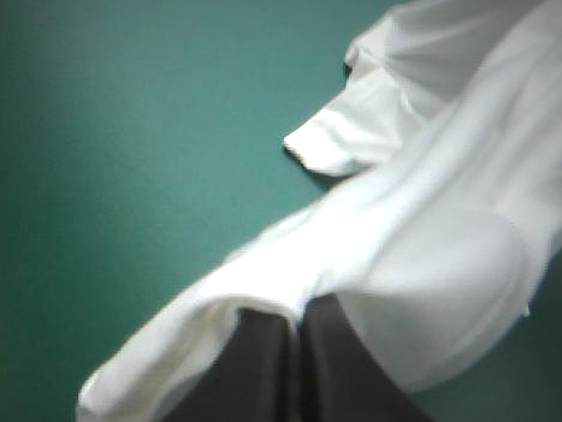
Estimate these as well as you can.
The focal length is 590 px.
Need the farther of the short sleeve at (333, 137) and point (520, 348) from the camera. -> The short sleeve at (333, 137)
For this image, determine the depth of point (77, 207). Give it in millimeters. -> 521 mm
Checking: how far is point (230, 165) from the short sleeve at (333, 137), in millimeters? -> 97 mm
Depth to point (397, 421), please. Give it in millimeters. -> 74 mm
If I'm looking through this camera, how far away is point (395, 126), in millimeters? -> 524 mm
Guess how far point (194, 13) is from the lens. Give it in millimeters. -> 618 mm
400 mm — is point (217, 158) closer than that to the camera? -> No
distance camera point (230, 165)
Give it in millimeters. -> 536 mm
